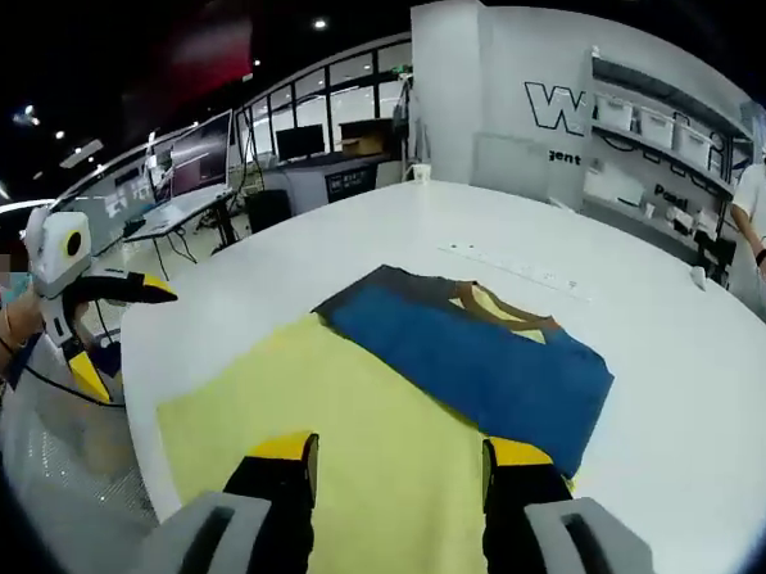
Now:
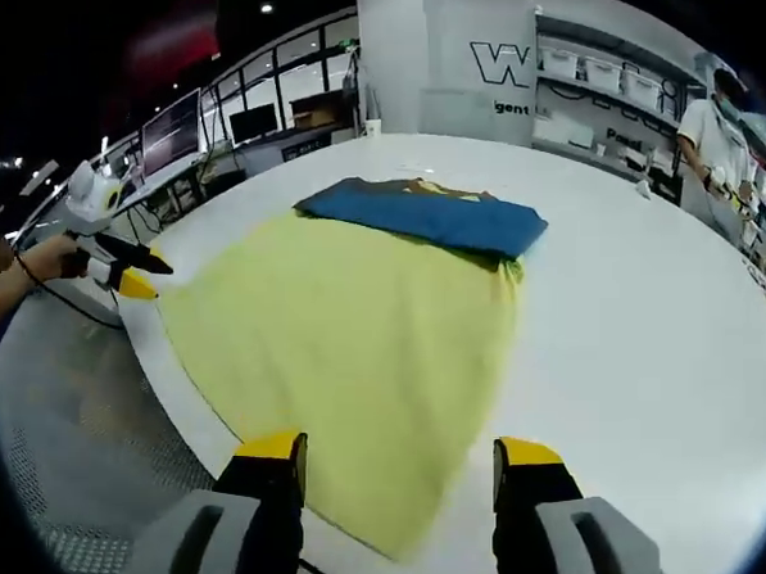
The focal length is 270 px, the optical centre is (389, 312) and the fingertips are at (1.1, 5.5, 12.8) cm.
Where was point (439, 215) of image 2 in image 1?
[491, 370]
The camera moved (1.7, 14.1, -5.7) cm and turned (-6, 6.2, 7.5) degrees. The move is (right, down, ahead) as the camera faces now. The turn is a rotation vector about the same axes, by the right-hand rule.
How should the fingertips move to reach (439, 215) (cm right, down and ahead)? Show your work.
In image 1: (491, 370)
Lens distortion: too large to triangulate
Estimated depth ≈ 32.2 cm
Right of the camera ≈ 6.3 cm
Down from the camera ≈ -12.4 cm
Offset = (right, down, depth) - fingertips = (6.3, -12.4, 32.2) - (1.1, 5.5, 12.8) = (5.2, -17.9, 19.4) cm
Would the fingertips close on that exact spot? no
